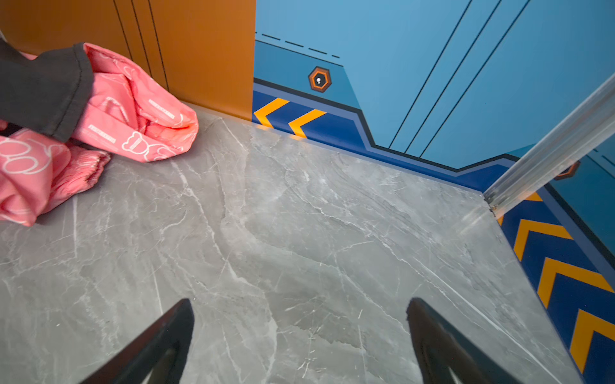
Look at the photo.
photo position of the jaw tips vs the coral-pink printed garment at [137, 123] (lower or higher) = lower
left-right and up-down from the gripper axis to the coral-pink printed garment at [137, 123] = left by 0.265 meters; up by 0.013 meters
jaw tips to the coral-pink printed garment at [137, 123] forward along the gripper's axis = 0.303 meters
